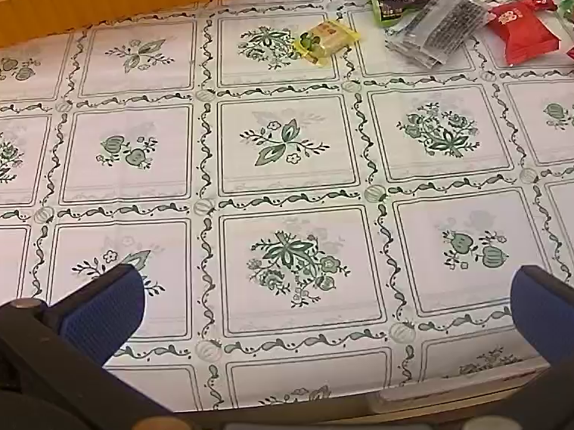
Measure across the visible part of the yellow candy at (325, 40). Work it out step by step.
Physical size ≈ 4.1 cm
Opposite edges: (302, 58), (347, 25)
Apparent size = sqrt((347 - 302)^2 + (58 - 25)^2) = 56 px
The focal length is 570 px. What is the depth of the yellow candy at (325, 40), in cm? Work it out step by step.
Depth = focal length * physical size / apparent size = 570 * 4.1 / 56 = 41.7 cm
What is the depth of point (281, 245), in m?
0.311
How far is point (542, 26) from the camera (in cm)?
40.4
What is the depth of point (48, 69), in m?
0.386
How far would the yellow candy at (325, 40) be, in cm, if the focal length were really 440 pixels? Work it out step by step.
Depth = focal length * physical size / apparent size = 440 * 4.1 / 56 = 32.2 cm
